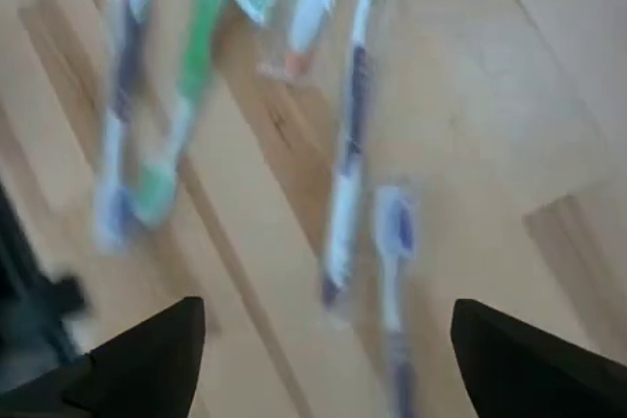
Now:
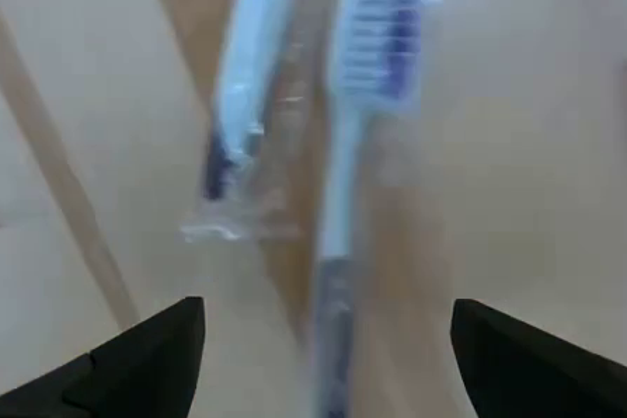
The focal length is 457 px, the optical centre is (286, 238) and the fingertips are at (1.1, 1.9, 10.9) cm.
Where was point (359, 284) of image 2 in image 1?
[409, 344]
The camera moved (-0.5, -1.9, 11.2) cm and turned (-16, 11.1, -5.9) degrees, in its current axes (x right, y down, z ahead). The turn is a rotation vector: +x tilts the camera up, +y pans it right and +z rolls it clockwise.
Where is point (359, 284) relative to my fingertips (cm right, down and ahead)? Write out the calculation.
In image 1: (409, 344)
Lens distortion: small
Without the rotation = (409, 344) rotated by (16, -11.1, 5.9) degrees = (311, 220)
Parallax in y = 220 - 284 = -64 px
Pixels from centre = 220 - 238 = -18 px
Depth = (focal length * move down - pixels from centre * move ahead) / parallax = (457 * (-1.9) - (-18) * 11.2) / (-64) = (-868.3 - (-201.6)) / (-64) = -666.7 / (-64) = 10.4 cm
Right of the camera = (x - centre x) * depth / focal length = (359 - 286) * 10.4 / 457 = 1.7 cm
Down from the camera = (y - centre y) * depth / focal length = (284 - 238) * 10.4 / 457 = 1.0 cm
From the fingertips = (right, down, depth) - fingertips = (1.7, 1.0, 10.4) - (1.1, 1.9, 10.9) = (0.6, -0.9, -0.5) cm
Would the fingertips close on that exact spot? yes
